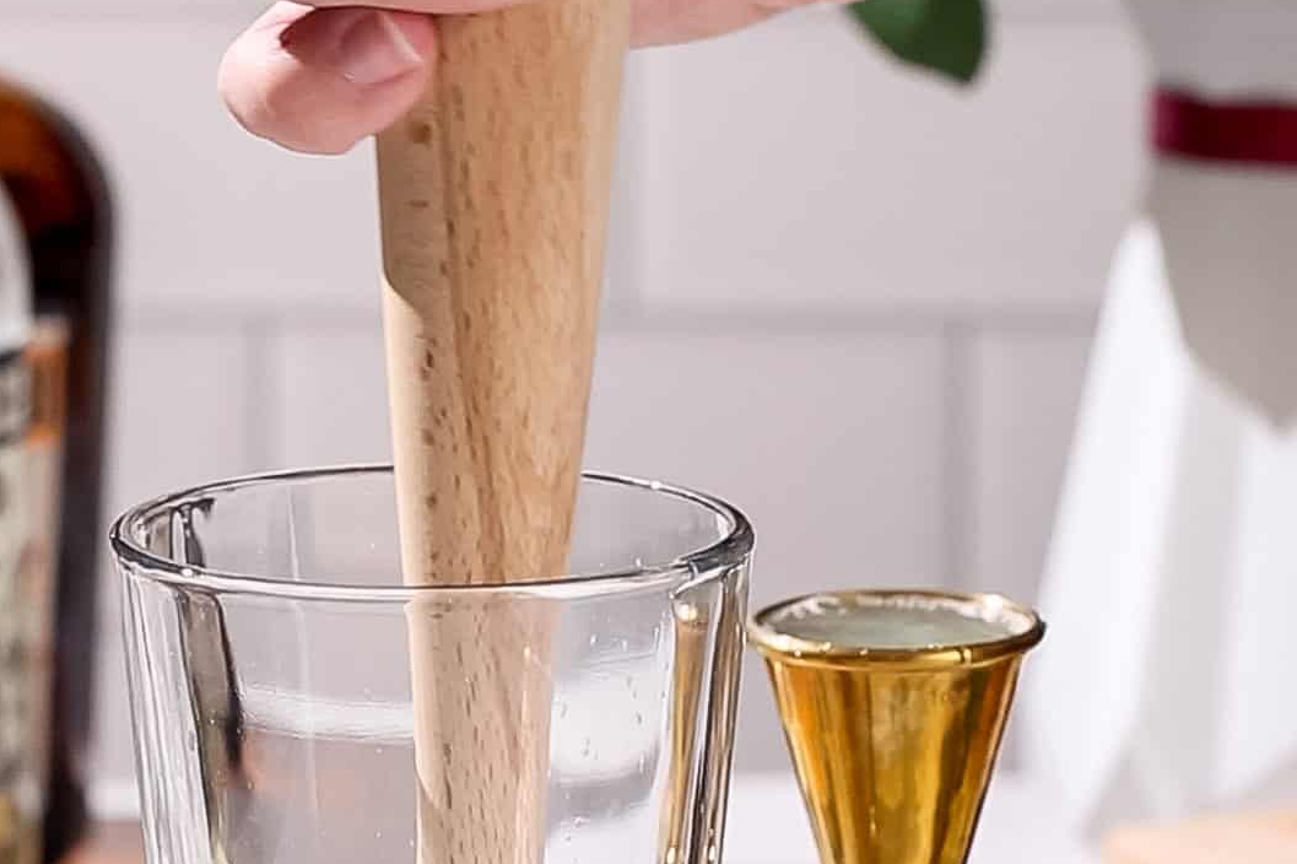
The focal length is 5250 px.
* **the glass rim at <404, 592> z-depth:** 0.67 m
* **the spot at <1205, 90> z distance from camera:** 1.02 m
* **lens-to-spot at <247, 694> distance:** 0.68 m
